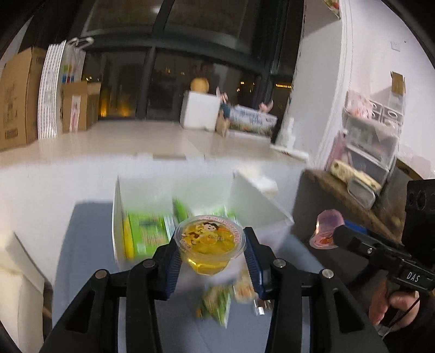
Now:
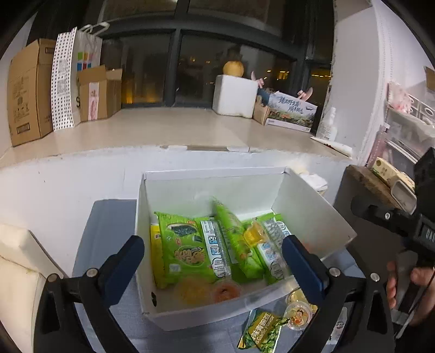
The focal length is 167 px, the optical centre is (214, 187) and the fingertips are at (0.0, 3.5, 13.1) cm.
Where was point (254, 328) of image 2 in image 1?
[208, 299]
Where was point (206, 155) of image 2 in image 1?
[168, 163]
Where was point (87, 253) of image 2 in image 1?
[70, 249]
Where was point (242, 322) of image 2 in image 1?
[198, 294]
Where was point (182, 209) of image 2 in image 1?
[148, 207]
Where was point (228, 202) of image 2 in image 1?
[186, 201]
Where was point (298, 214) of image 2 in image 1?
[247, 210]
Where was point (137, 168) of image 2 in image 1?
[112, 173]
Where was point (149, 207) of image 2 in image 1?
[122, 205]
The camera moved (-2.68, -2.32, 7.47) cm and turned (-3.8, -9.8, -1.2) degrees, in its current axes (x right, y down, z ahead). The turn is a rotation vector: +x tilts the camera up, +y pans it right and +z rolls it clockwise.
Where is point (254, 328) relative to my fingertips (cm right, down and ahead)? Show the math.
Match in image 1: (208, 299)
Lens distortion: too large to triangulate
Depth by eye ≈ 15.6 cm
Right of the camera ≈ 5.3 cm
Down from the camera ≈ 18.5 cm
From the fingertips = (right, down, depth) - fingertips = (5.3, 18.5, 15.6) - (0.0, 3.5, 13.1) = (5.3, 15.0, 2.5) cm
Is that point where the fingertips would close? no
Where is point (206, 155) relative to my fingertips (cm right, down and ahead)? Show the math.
Match in image 1: (168, 163)
Lens distortion: small
Without the rotation = (168, 163) rotated by (3.8, 9.8, 1.2) degrees = (198, 152)
Parallax in x = 198 - 206 = -8 px, too small to triangulate
Depth by eye ≈ 34.5 cm
Right of the camera ≈ -1.7 cm
Down from the camera ≈ -6.8 cm
From the fingertips = (right, down, depth) - fingertips = (-1.7, -6.8, 34.5) - (0.0, 3.5, 13.1) = (-1.7, -10.3, 21.4) cm
Is that point where the fingertips would close? no
